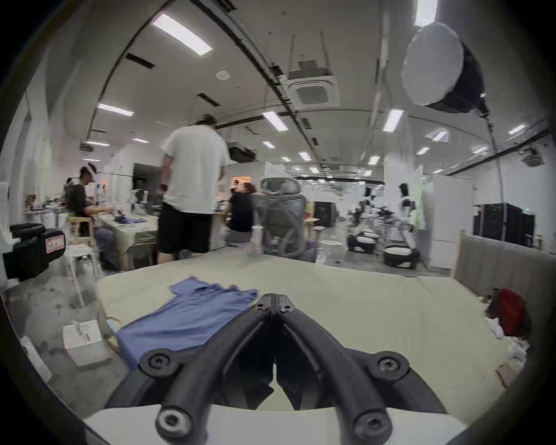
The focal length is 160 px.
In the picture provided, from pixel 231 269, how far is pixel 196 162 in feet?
2.627

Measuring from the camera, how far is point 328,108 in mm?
5244

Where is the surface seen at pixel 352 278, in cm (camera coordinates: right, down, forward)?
(46.8, 34.9, 93.1)

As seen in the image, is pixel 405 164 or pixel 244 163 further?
pixel 244 163

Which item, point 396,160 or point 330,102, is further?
point 396,160

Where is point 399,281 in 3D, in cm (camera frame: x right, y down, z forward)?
(78.8, 38.1, 83.5)

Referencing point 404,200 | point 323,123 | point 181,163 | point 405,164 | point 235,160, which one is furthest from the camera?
point 235,160

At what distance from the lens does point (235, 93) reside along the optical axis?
15.469 feet

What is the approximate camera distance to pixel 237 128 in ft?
23.697

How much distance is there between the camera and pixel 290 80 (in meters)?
2.289

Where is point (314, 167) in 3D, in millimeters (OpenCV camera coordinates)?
(1975, -3000, 8511)

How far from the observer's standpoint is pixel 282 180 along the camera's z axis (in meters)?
1.305

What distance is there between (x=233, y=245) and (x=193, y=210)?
2.545 ft

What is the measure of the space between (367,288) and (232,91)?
673.2cm

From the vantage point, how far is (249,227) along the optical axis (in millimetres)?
1845

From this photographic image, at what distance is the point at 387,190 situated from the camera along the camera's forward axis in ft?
16.405

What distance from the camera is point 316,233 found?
1.617m

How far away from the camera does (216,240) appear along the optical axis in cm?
270.3

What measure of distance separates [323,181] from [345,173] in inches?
48.72

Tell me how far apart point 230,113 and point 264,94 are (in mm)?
1998

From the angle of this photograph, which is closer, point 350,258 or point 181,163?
point 181,163

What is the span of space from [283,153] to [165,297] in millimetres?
8862

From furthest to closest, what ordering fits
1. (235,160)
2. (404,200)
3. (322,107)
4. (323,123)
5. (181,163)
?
(235,160) > (323,123) > (322,107) > (404,200) > (181,163)
